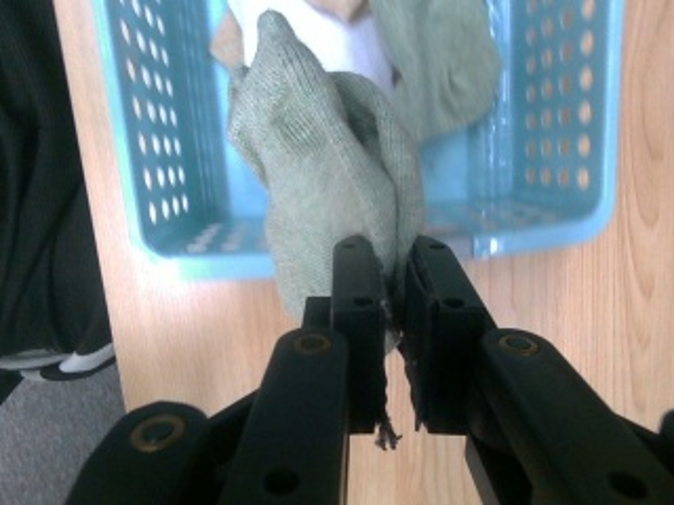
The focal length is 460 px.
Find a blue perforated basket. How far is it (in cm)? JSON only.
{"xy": [521, 171], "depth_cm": 26.7}
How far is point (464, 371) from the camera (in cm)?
8.1
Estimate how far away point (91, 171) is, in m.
0.260
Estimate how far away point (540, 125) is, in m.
0.244
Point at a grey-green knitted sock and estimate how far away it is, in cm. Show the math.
Location: (434, 30)
Opposite edges: (399, 70), (493, 47)
Size in the image = sqrt((493 - 399)**2 + (70 - 47)**2) = 97 px
Actual size ~ 5.0 cm
Depth = focal length * actual size / size in the image = 460 * 5.0 / 97 = 23.7 cm
